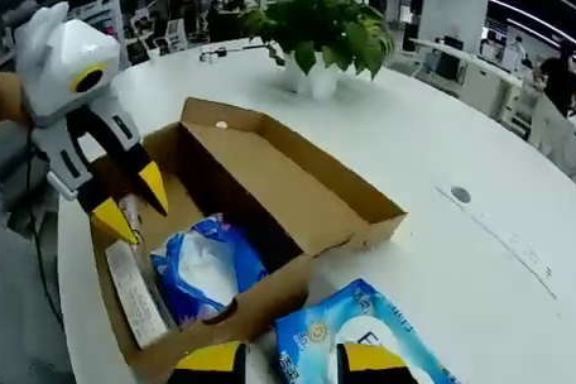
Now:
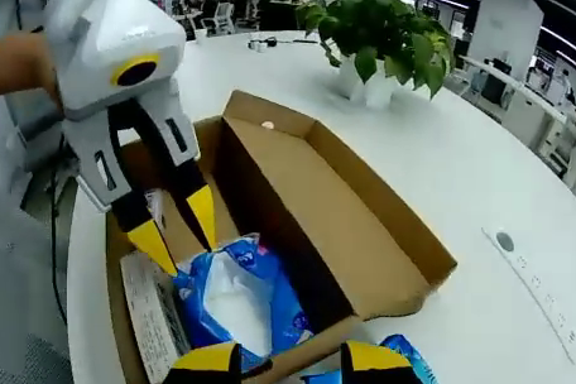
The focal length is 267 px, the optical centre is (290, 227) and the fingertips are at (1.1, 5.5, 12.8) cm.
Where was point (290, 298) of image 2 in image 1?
[252, 259]
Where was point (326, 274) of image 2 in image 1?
[277, 228]
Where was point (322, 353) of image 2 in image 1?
[281, 289]
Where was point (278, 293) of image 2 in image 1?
[240, 254]
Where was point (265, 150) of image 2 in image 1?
[221, 146]
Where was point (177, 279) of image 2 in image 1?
[155, 261]
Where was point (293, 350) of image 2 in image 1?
[253, 288]
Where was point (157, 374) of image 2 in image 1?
[144, 336]
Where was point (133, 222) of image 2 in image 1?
[96, 202]
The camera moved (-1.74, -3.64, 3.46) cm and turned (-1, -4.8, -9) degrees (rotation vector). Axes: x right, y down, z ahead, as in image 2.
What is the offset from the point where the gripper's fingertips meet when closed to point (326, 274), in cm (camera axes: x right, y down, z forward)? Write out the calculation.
In image 1: (277, 228)
Lens distortion: small
Without the rotation = (277, 228) rotated by (1, 4.8, 9) degrees = (300, 223)
Shift in y = 223 - 274 = -51 px
Pixels from centre = 223 - 227 = -4 px
Depth = (focal length * move down - pixels from centre * move ahead) / shift = (267 * (-3.64) - (-4) * 3.46) / (-51) = (-971.88 - (-13.84)) / (-51) = -958.04 / (-51) = 18.8 cm
Right of the camera = (x - centre x) * depth / focal length = (326 - 290) * 18.8 / 267 = 2.5 cm
Down from the camera = (y - centre y) * depth / focal length = (274 - 227) * 18.8 / 267 = 3.3 cm
From the fingertips = (right, down, depth) - fingertips = (2.5, 3.3, 18.8) - (1.1, 5.5, 12.8) = (1.4, -2.2, 6.0) cm
Is that point where the fingertips would close? no
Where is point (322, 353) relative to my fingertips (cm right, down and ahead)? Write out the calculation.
In image 1: (281, 289)
Lens distortion: too large to triangulate
Depth: about 18.7 cm
Right of the camera: about 2.4 cm
Down from the camera: about 9.6 cm
From the fingertips = (right, down, depth) - fingertips = (2.4, 9.6, 18.7) - (1.1, 5.5, 12.8) = (1.3, 4.1, 5.9) cm
Is that point where the fingertips would close? no
